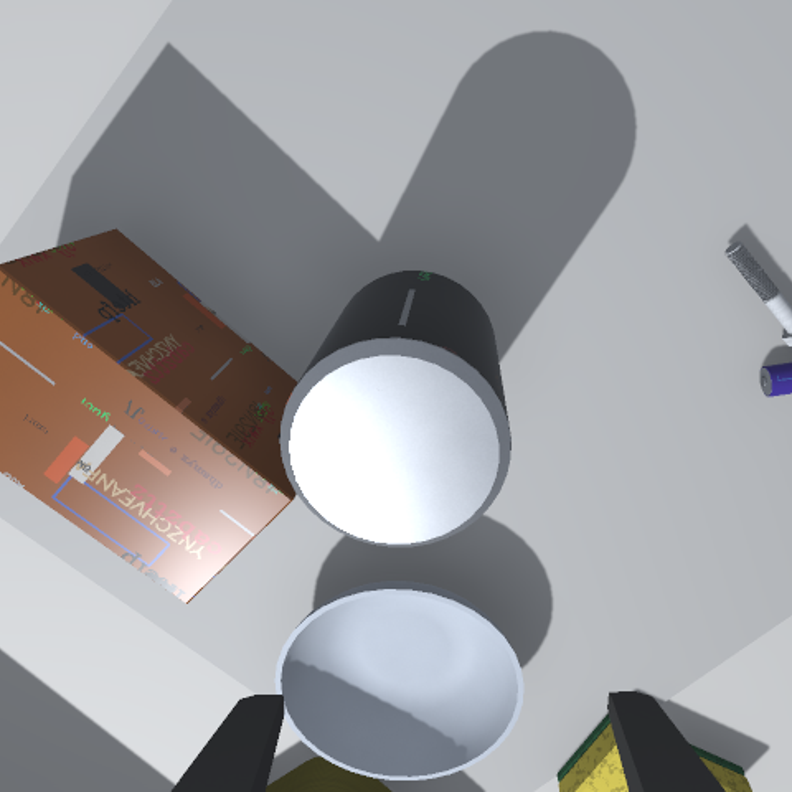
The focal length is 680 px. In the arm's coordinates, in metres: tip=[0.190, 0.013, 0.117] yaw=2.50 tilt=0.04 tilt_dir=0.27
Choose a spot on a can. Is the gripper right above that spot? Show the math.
Can: at (401, 414)
Where the gripper would land: (453, 420)
Gap right in the picture: about -0.016 m
Gap up in the picture: about 0.002 m
Picture right, in the arm's axes = (cos(yaw), sin(yaw)) = (cos(2.50), sin(2.50)) = (-0.801, 0.598)
Picture up, in the arm's axes = (-sin(yaw), cos(yaw)) = (-0.598, -0.801)
Move = gap right * picture right + gap up * picture up = -0.016 * (-0.801, 0.598) + 0.002 * (-0.598, -0.801) = (0.012, -0.011) m
New position = tip + move = (0.190, 0.013) + (0.012, -0.011) = (0.202, 0.002) m
Distance to move = sqrt(0.012^2 + (-0.011)^2) = 0.016 m
Lined up (within 0.02 m)? 0.016 < 0.02, so yes
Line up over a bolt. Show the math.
Bolt: at (773, 297)
Where the gripper would land: (453, 420)
Gap right in the picture: about 0.137 m
Gap up in the picture: about 0.014 m
Picture right, in the arm's axes = (cos(yaw), sin(yaw)) = (cos(2.50), sin(2.50)) = (-0.801, 0.598)
Picture up, in the arm's axes = (-sin(yaw), cos(yaw)) = (-0.598, -0.801)
Move = gap right * picture right + gap up * picture up = 0.137 * (-0.801, 0.598) + 0.014 * (-0.598, -0.801) = (-0.118, 0.071) m
New position = tip + move = (0.190, 0.013) + (-0.118, 0.071) = (0.072, 0.084) m
Distance to move = sqrt((-0.118)^2 + 0.071^2) = 0.138 m
Lined up before moving (within 0.02 m)? 0.138 >= 0.02, so no
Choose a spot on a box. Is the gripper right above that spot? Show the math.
Box: at (117, 406)
Where the gripper would land: (453, 420)
Gap right in the picture: about -0.117 m
Gap up in the picture: about -0.007 m (measured in the arm's xy plane; from this camera angle, the point appears above the landing spot)
Picture right, in the arm's axes = (cos(yaw), sin(yaw)) = (cos(2.50), sin(2.50)) = (-0.801, 0.598)
Picture up, in the arm's axes = (-sin(yaw), cos(yaw)) = (-0.598, -0.801)
Move = gap right * picture right + gap up * picture up = -0.117 * (-0.801, 0.598) + (-0.007) * (-0.598, -0.801) = (0.098, -0.064) m
New position = tip + move = (0.190, 0.013) + (0.098, -0.064) = (0.288, -0.051) m
Distance to move = sqrt(0.098^2 + (-0.064)^2) = 0.117 m
Lined up (within 0.02 m)? 0.117 >= 0.02, so no
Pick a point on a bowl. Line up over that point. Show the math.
Bowl: at (400, 682)
Where the gripper would land: (453, 420)
Gap right in the picture: about -0.031 m
Gap up in the picture: about -0.209 m
Picture right, in the arm's axes = (cos(yaw), sin(yaw)) = (cos(2.50), sin(2.50)) = (-0.801, 0.598)
Picture up, in the arm's axes = (-sin(yaw), cos(yaw)) = (-0.598, -0.801)
Move = gap right * picture right + gap up * picture up = -0.031 * (-0.801, 0.598) + (-0.209) * (-0.598, -0.801) = (0.150, 0.149) m
New position = tip + move = (0.190, 0.013) + (0.150, 0.149) = (0.340, 0.162) m
Distance to move = sqrt(0.150^2 + 0.149^2) = 0.211 m
Lined up before moving (within 0.02 m)? 0.211 >= 0.02, so no
